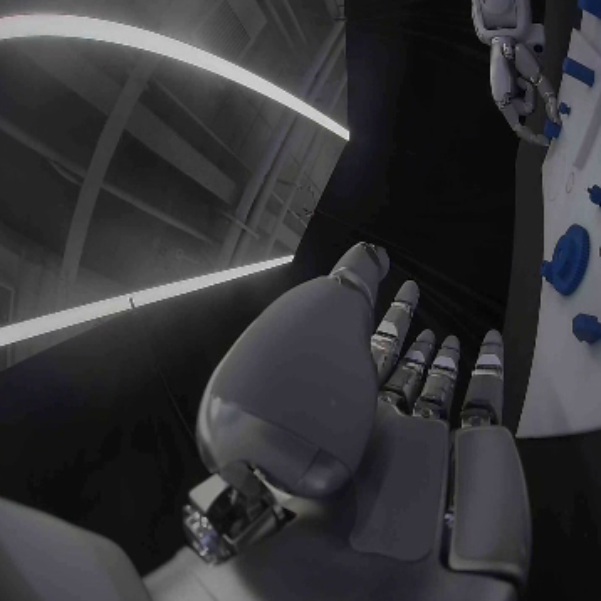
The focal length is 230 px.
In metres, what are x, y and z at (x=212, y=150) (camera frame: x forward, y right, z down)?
(1.928, -0.887, -1.127)

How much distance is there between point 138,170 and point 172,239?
636 mm

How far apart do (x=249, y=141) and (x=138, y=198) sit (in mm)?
1185

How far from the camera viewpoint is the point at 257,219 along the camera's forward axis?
224.9 centimetres

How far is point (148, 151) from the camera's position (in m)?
1.571

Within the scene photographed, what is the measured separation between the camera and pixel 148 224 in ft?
6.147

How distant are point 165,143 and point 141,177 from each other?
31.5 cm

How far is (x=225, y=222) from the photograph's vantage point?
7.591 ft

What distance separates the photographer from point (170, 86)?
4.730 ft

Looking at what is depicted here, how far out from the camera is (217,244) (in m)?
2.364

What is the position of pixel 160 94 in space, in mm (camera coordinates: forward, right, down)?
(1430, -1260, -1332)

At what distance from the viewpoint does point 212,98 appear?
5.589 ft

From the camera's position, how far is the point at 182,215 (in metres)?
2.015

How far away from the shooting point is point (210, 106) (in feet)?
5.686

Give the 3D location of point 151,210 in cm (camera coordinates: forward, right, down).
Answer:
(180.1, -138.6, -60.7)
